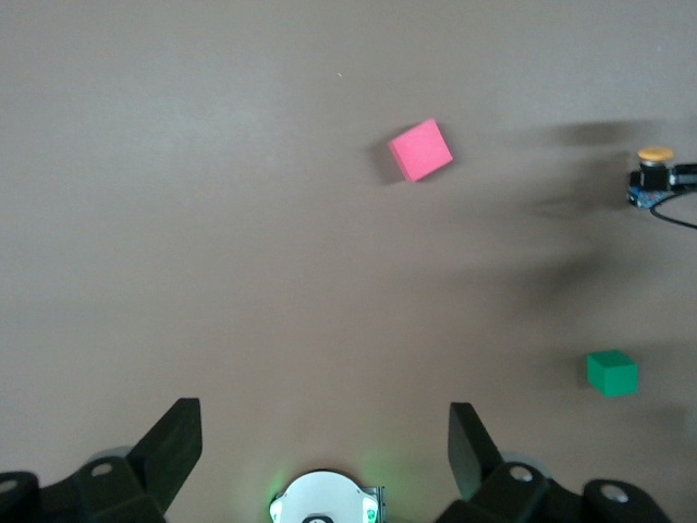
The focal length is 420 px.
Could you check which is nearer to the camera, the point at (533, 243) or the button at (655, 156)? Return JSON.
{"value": "button at (655, 156)"}

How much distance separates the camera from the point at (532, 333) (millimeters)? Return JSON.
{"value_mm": 668}

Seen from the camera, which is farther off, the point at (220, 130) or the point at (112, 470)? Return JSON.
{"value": "point at (220, 130)"}

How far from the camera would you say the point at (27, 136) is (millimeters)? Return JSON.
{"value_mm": 586}

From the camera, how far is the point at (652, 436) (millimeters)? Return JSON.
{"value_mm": 716}

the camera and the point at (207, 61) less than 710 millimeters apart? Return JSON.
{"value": true}

